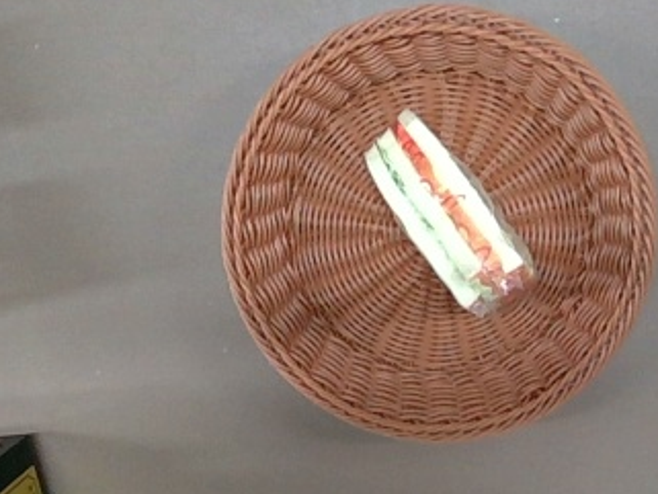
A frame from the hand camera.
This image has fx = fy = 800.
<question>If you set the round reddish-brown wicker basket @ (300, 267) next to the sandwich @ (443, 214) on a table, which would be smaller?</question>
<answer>sandwich</answer>
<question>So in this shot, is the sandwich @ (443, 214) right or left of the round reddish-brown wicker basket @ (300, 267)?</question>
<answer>right</answer>
